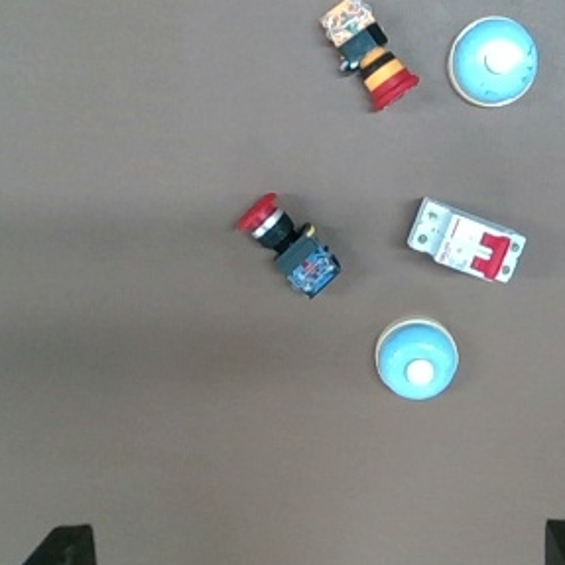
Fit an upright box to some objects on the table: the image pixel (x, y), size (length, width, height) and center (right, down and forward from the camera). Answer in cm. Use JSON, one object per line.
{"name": "small toy figure", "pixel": [459, 241], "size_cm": [7.8, 3.8, 6.9], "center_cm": [13.1, -3.2, 54.0]}
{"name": "light blue round object", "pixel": [493, 62], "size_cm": [6.1, 5.7, 4.1], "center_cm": [14.8, -15.6, 52.4]}
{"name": "small toy figure", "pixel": [308, 264], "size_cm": [7.8, 3.8, 3.0], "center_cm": [0.7, -3.0, 57.1]}
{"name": "light blue round object", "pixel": [418, 359], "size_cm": [5.9, 5.5, 4.0], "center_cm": [10.2, 5.7, 57.7]}

